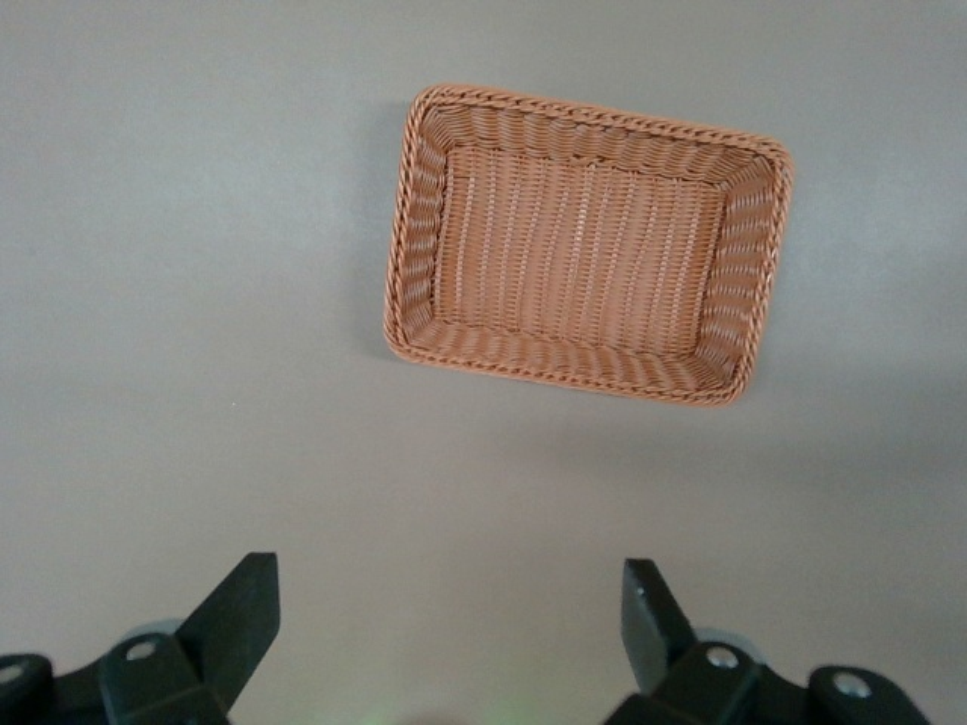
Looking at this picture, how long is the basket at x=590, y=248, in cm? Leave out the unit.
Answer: 34.3
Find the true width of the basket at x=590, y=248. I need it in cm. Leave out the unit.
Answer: 24.5
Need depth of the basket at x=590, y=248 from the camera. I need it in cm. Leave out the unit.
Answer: 58.1
